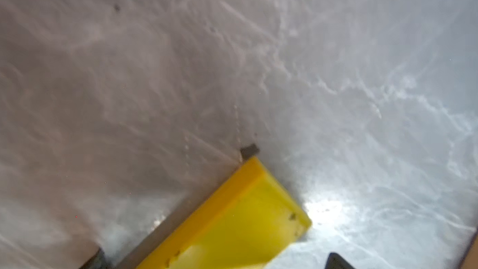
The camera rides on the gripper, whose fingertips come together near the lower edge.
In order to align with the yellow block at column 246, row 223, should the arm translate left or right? right
